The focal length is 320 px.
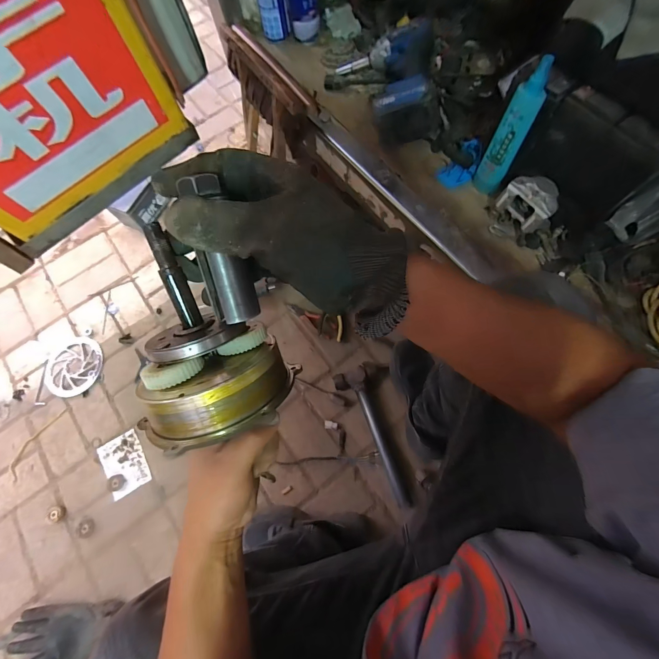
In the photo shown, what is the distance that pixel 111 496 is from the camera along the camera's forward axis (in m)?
0.742

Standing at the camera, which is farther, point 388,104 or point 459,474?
point 388,104

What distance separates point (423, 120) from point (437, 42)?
8.15 inches

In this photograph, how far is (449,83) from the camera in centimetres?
64.7

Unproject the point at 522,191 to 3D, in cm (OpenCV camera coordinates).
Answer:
(30.5, -21.8, 50.9)

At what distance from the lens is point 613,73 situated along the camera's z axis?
37.6 cm

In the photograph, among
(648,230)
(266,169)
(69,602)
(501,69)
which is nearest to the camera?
(266,169)

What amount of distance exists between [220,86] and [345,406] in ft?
3.910

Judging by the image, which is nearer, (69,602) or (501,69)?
(501,69)

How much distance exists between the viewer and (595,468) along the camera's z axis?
0.219 m

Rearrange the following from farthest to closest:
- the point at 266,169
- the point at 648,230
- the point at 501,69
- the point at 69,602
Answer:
the point at 69,602 → the point at 501,69 → the point at 648,230 → the point at 266,169

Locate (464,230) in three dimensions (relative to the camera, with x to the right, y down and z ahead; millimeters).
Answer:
(232, -171, 555)

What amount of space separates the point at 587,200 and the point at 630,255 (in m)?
0.112

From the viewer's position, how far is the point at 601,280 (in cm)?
49.9

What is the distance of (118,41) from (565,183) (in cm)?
68.2

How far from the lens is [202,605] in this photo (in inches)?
9.35

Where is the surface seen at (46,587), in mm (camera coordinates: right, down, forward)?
(-615, 560, 699)

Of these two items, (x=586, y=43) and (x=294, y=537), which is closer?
(x=586, y=43)

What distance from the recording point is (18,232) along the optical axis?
52.3 centimetres

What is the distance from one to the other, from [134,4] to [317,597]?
31.26 inches

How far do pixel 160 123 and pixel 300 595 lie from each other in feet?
2.370

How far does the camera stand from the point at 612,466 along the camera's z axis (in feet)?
0.677

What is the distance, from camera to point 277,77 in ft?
2.079
